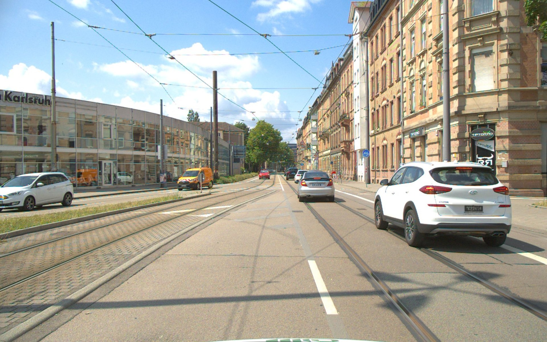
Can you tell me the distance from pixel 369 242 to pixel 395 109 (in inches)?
1131

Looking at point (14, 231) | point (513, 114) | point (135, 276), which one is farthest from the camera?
point (513, 114)

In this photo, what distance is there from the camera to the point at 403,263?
743 centimetres

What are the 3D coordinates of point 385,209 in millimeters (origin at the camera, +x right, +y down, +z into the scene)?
(2677, 984, 11511)

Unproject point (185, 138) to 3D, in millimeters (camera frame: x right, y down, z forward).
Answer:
(-11321, -3431, 56117)

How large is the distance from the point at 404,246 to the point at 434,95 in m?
20.2

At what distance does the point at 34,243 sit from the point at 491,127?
810 inches

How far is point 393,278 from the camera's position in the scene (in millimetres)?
6482

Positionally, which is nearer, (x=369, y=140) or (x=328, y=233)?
(x=328, y=233)

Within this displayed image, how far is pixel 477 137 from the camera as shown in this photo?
23049mm

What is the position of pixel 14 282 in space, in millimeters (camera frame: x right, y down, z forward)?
(-3701, 1532, 6453)

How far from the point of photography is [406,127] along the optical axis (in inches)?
1300

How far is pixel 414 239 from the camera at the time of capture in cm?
917

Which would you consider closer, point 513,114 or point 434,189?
point 434,189

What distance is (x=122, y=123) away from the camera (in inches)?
1745

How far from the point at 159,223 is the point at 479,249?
8606 millimetres

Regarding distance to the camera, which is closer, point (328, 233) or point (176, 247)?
point (176, 247)

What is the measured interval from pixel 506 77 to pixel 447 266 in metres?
18.0

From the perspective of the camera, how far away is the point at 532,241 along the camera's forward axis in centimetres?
951

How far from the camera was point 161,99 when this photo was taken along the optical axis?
43.0 m

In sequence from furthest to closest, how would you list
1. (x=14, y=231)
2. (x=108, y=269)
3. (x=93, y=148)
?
1. (x=93, y=148)
2. (x=14, y=231)
3. (x=108, y=269)

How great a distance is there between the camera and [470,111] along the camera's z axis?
75.6ft

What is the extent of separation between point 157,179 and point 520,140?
35.8 meters
